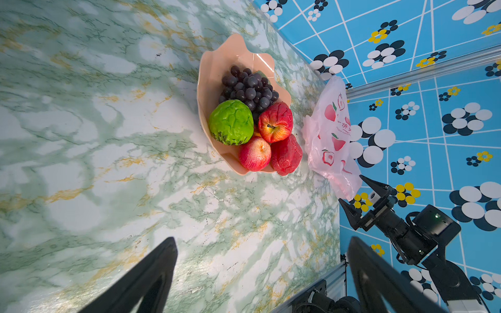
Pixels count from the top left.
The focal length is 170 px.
How wide is the bumpy green fruit located at 230,120, for grasping purposes?
(a) 14.2cm
(b) 7.1cm
-> b
How far does the camera sit from the bumpy green fruit located at 230,120?
(a) 8.7cm
(b) 26.7cm
(c) 4.9cm
(d) 15.2cm
-> b
How far is the bumpy red fruit located at 286,149 from where the picture was taken?
(a) 21.5cm
(b) 34.3cm
(c) 54.7cm
(d) 13.5cm
-> b
Estimate how far the bumpy green fruit located at 230,120 lies from the bag located at 327,126 in the physical scene.
(a) 20.5cm
(b) 41.8cm
-> b
The peach bowl located at 232,53 and the bumpy red fruit located at 286,149: distance?
(a) 36.3cm
(b) 20.1cm
-> b
